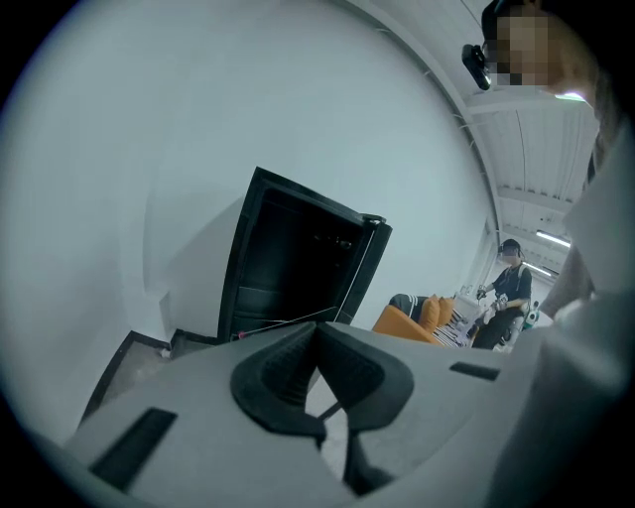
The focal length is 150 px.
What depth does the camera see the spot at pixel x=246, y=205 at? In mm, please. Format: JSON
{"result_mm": 301}
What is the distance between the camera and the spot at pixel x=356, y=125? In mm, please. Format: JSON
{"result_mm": 683}
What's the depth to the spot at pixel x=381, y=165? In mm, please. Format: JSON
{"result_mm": 815}
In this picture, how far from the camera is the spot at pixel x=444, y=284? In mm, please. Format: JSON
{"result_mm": 1668}
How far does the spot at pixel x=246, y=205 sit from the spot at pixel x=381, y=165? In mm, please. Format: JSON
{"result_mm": 877}
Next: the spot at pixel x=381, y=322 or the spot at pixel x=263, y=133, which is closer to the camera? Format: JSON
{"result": "spot at pixel x=263, y=133"}
